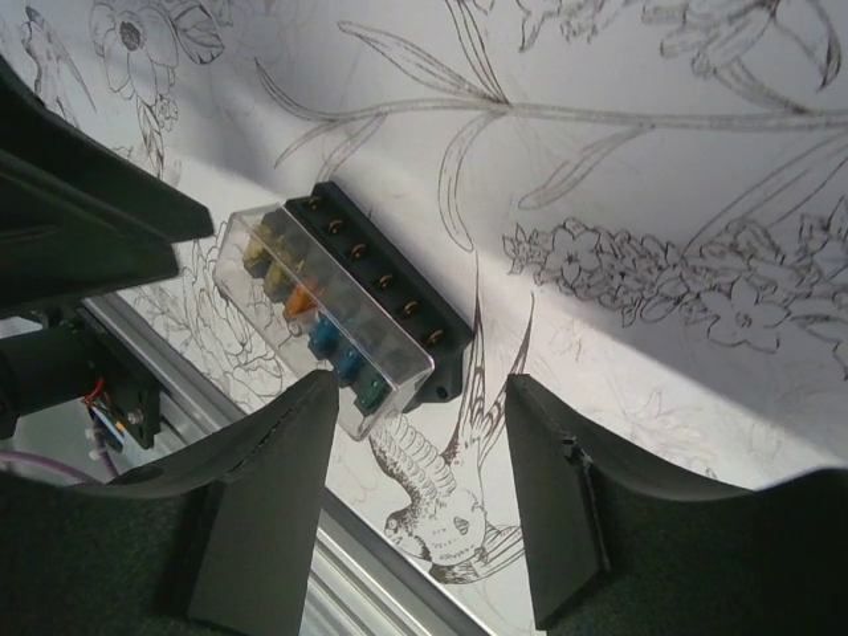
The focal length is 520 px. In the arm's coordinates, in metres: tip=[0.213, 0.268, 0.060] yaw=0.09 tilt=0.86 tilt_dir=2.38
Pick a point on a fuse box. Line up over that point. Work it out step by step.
Fuse box: pixel (337, 301)
Spot straight below the gripper: (505, 337)
Offset right in the image: about -0.050 m
Offset up in the image: about 0.014 m
Image right, in the arm's axes = (cos(yaw), sin(yaw)) = (cos(0.09), sin(0.09)) = (0.996, 0.090)
Image up, in the arm's axes = (-sin(yaw), cos(yaw)) = (-0.090, 0.996)
Move = offset right * image right + offset up * image up = -0.050 * (0.996, 0.090) + 0.014 * (-0.090, 0.996) = (-0.051, 0.009) m
New position = tip + move = (0.213, 0.268) + (-0.051, 0.009) = (0.162, 0.277) m
Distance to move = sqrt((-0.051)^2 + 0.009^2) = 0.052 m
Lined up to begin with (within 0.02 m)? 0.052 >= 0.02, so no
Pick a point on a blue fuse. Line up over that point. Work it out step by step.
Blue fuse: pixel (325, 337)
Spot straight below the gripper: (505, 337)
Offset right in the image: about -0.055 m
Offset up in the image: about -0.001 m
Image right, in the arm's axes = (cos(yaw), sin(yaw)) = (cos(0.09), sin(0.09)) = (0.996, 0.090)
Image up, in the arm's axes = (-sin(yaw), cos(yaw)) = (-0.090, 0.996)
Move = offset right * image right + offset up * image up = -0.055 * (0.996, 0.090) + (-0.001) * (-0.090, 0.996) = (-0.055, -0.006) m
New position = tip + move = (0.213, 0.268) + (-0.055, -0.006) = (0.158, 0.262) m
Distance to move = sqrt((-0.055)^2 + (-0.006)^2) = 0.055 m
Lined up to begin with (within 0.02 m)? 0.055 >= 0.02, so no
